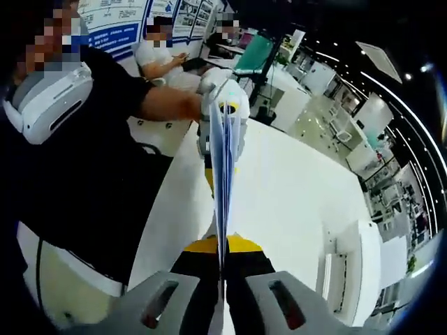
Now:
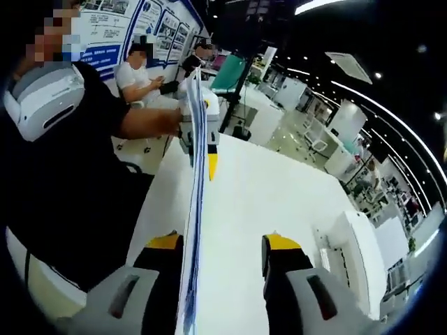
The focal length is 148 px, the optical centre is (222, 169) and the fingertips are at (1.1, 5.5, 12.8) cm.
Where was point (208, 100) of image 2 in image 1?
[234, 103]
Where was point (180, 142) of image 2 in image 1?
[197, 144]
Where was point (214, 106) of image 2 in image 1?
[242, 110]
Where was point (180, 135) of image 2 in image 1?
[199, 133]
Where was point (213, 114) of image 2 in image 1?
[240, 117]
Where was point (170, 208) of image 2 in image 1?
[188, 199]
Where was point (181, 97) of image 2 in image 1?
[203, 92]
